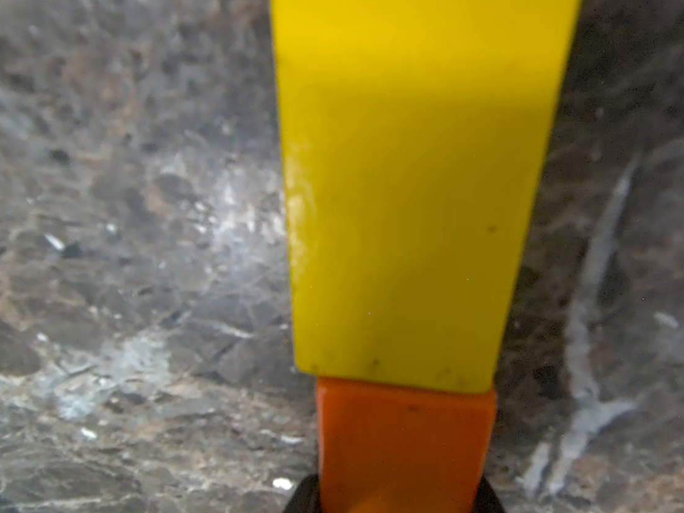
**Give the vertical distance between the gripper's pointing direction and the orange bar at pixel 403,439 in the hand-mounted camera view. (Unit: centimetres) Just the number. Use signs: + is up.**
3.1

